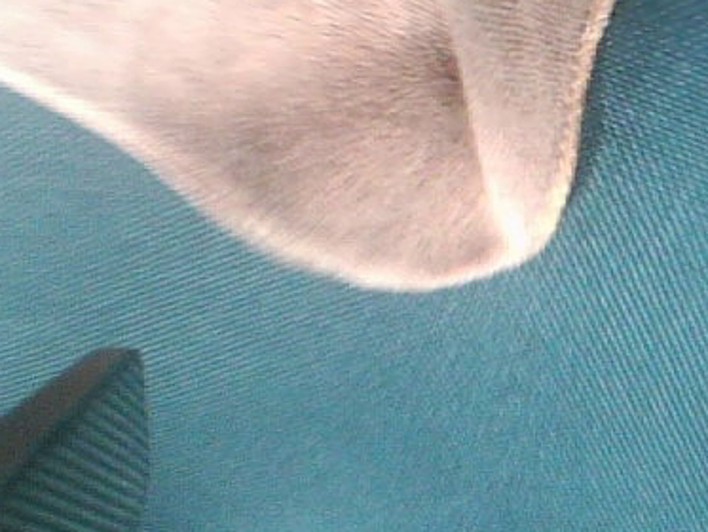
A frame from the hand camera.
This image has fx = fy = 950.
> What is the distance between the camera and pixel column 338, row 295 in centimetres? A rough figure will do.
24
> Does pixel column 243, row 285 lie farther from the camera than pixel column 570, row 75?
Yes.
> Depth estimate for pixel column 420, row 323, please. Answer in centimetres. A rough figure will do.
24
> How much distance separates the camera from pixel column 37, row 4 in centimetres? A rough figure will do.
21
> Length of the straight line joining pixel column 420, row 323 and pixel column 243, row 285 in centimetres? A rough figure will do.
5
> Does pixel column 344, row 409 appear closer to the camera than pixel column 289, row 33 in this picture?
No.
